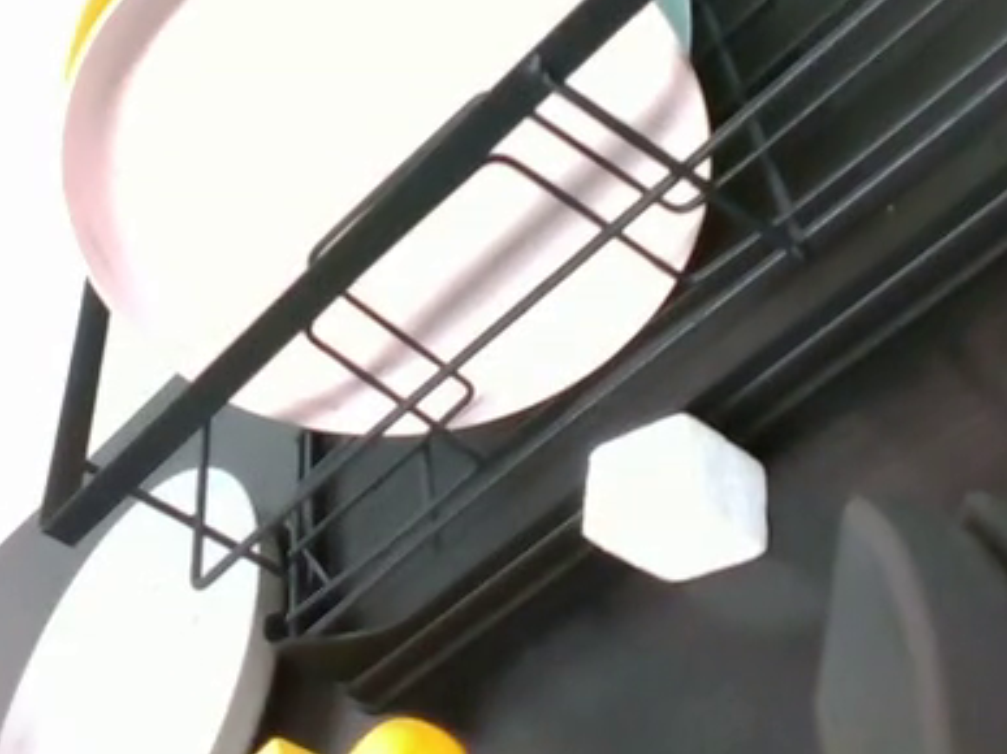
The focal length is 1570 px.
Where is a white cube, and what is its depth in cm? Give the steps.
Pixel: (680, 497)
Edges: (584, 497), (766, 497)
Apparent size = 766 - 584 = 182 px
Real size ~ 4.9 cm
Distance = focal length * real size / apparent size = 1570 * 4.9 / 182 = 42.3 cm
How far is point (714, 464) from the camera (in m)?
0.424
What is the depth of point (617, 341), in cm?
48.4
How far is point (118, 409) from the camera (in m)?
0.808
